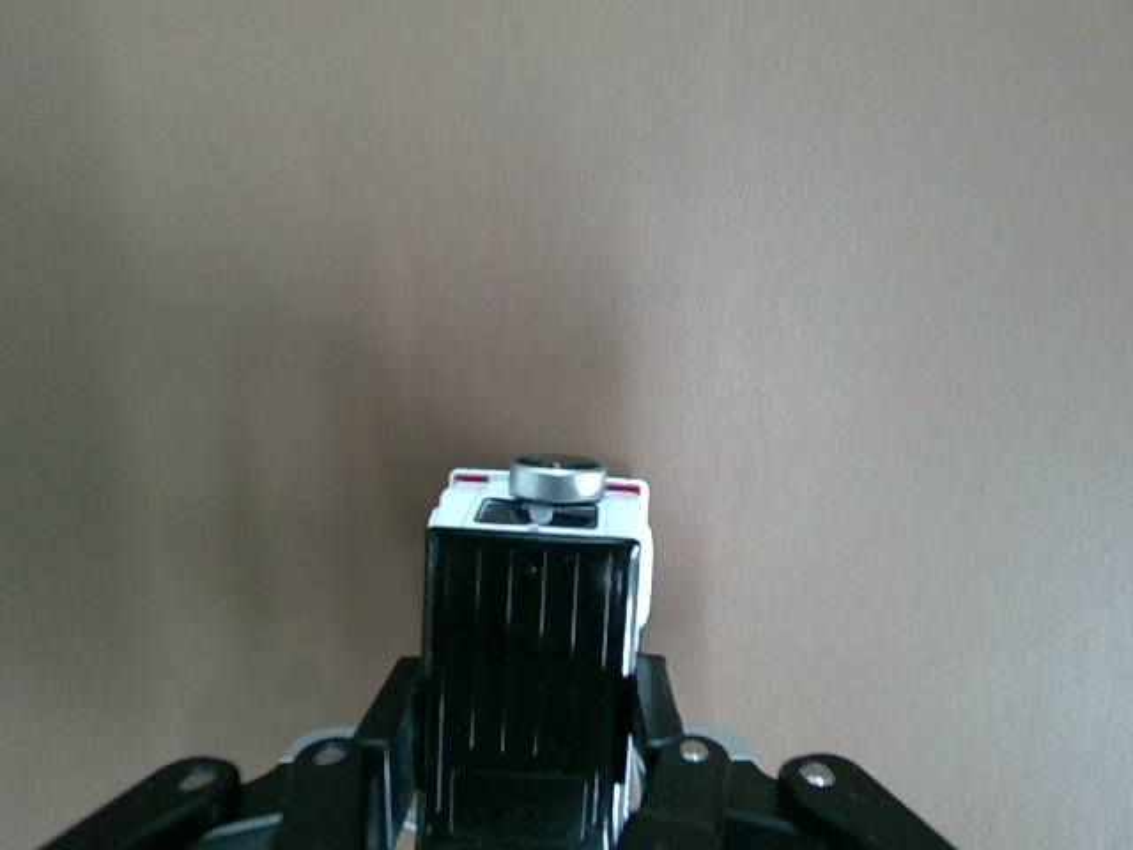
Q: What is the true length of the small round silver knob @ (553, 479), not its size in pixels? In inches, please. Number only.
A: 0.8
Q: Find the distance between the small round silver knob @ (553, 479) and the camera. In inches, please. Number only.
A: 5.6
